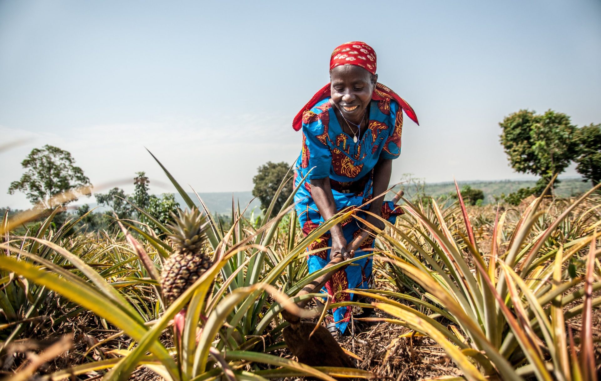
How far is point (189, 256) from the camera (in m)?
1.021
